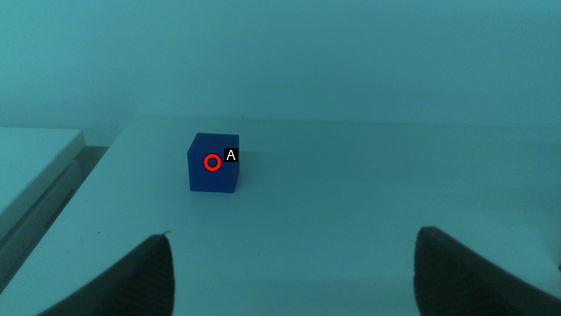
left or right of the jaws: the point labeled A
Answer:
left
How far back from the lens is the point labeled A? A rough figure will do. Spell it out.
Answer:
forty-four centimetres
